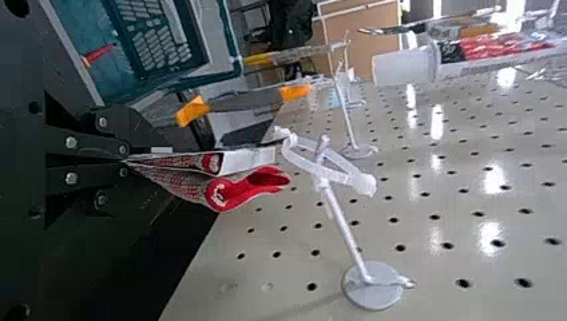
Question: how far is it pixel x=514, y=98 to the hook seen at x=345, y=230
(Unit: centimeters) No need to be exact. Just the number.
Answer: 35

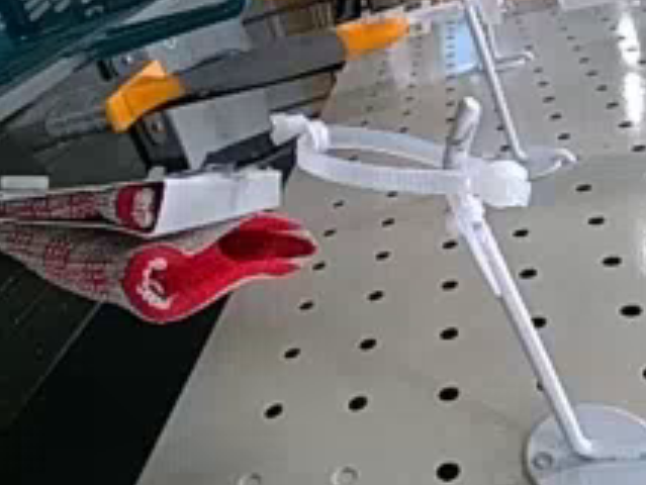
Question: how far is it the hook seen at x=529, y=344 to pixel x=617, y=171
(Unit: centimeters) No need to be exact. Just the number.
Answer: 17

